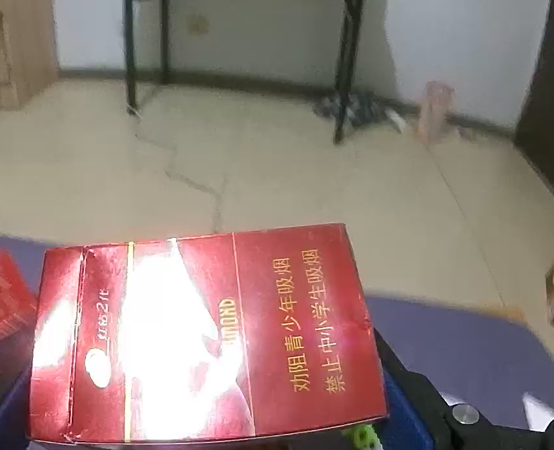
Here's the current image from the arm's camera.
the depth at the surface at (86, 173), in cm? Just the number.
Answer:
121.7
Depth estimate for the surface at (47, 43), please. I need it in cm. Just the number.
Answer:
161.0
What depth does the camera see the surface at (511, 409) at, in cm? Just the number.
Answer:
23.7
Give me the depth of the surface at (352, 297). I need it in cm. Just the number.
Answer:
9.9
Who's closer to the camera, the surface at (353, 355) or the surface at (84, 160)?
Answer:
surface at (353, 355)
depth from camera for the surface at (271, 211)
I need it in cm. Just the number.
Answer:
119.8
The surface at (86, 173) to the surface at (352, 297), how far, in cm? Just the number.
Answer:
130.4
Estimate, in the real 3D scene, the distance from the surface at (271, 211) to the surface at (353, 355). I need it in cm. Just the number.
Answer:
111.1
